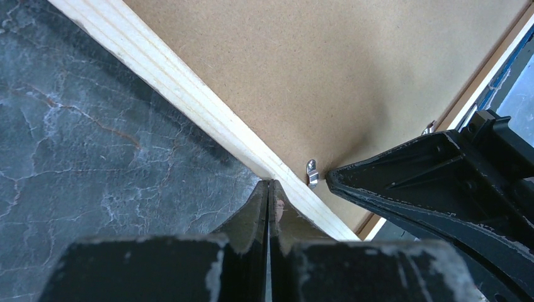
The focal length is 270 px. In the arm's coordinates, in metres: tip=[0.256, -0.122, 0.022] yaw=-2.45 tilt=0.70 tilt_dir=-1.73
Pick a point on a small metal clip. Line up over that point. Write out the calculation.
Small metal clip: at (312, 172)
Spot straight below the gripper: (251, 171)
Gap right in the picture ≈ 0.044 m
Gap up in the picture ≈ -0.012 m
Picture right, in the arm's axes = (cos(yaw), sin(yaw)) = (cos(-2.45), sin(-2.45)) = (-0.770, -0.638)
Picture up, in the arm's axes = (-sin(yaw), cos(yaw)) = (0.638, -0.770)
Move = gap right × picture right + gap up × picture up = 0.044 × (-0.770, -0.638) + (-0.012) × (0.638, -0.770) = (-0.042, -0.019) m
New position = tip + move = (0.256, -0.122) + (-0.042, -0.019) = (0.214, -0.141) m
Distance to move = √((-0.042)² + (-0.019)²) = 0.046 m
Already lined up (within 0.02 m)? 0.046 ≥ 0.02, so no
